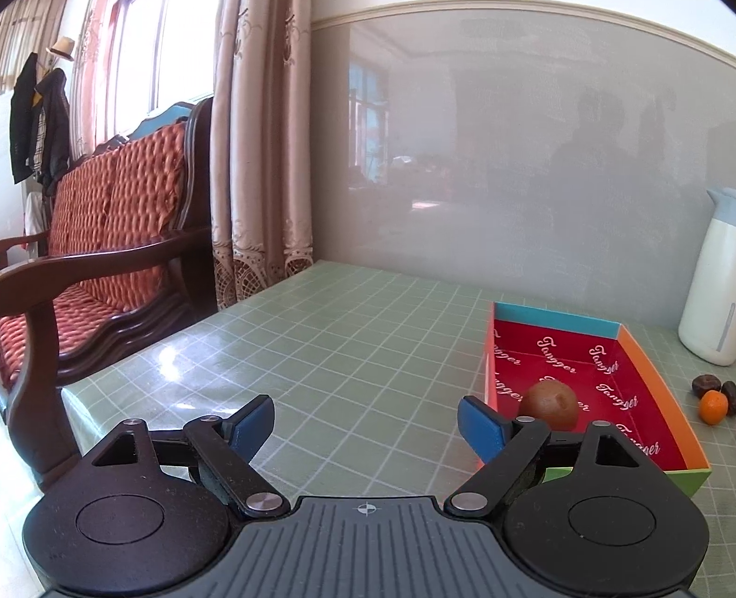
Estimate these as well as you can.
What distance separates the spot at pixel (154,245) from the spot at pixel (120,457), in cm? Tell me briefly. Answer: Roughly 63.6 centimetres.
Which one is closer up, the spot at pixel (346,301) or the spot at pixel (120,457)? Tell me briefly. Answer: The spot at pixel (120,457), I think.
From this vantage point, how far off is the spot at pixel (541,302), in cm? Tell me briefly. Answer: It's about 51.7 centimetres away.
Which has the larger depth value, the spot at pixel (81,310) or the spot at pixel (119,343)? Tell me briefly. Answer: The spot at pixel (81,310).
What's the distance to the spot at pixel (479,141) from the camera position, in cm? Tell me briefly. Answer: Estimated at 53.3 centimetres.
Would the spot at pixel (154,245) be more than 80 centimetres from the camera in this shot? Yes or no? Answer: no
